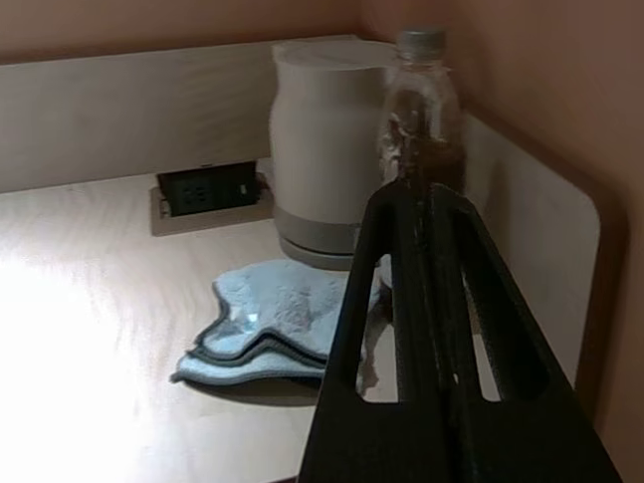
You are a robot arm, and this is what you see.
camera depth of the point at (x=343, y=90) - 0.528 metres
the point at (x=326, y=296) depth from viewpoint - 0.514 metres
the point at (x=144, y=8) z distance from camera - 0.755 metres
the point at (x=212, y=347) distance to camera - 0.483 metres
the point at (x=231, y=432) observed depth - 0.438 metres
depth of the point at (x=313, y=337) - 0.478 metres
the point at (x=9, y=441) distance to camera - 0.445 metres
